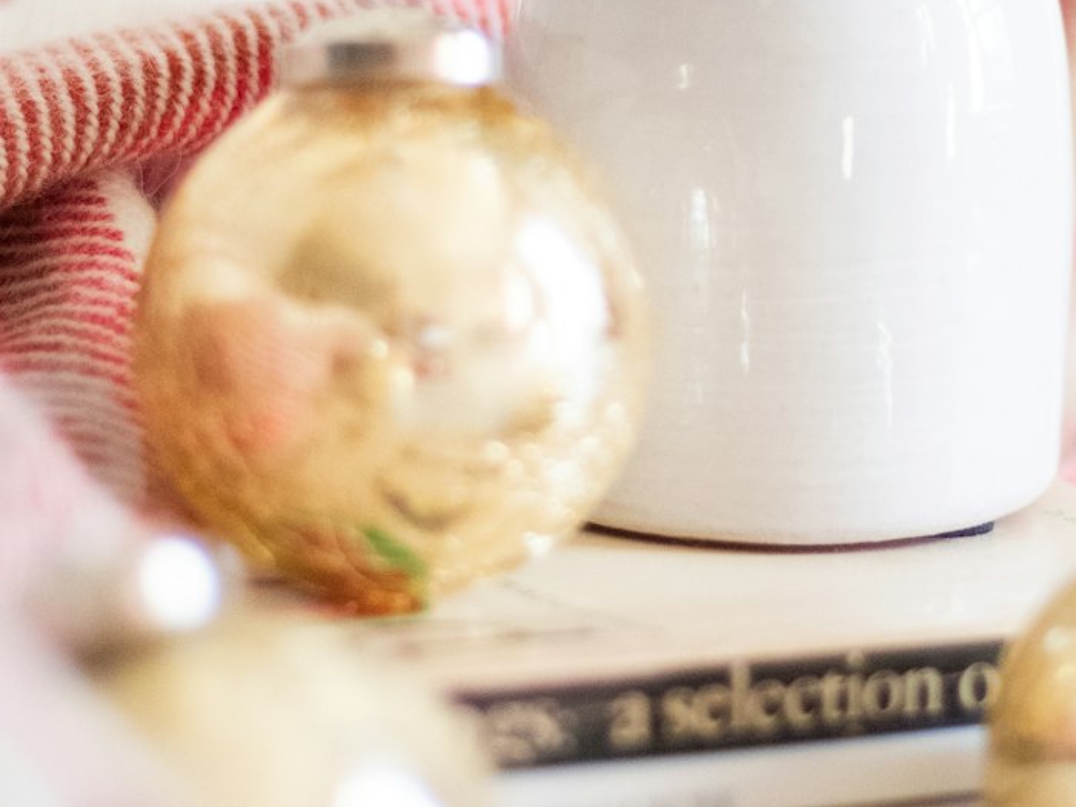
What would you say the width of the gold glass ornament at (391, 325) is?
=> 7.8 centimetres
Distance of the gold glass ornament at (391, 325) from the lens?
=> 60.7 centimetres
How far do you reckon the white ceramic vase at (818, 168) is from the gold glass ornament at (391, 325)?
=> 10.0 centimetres
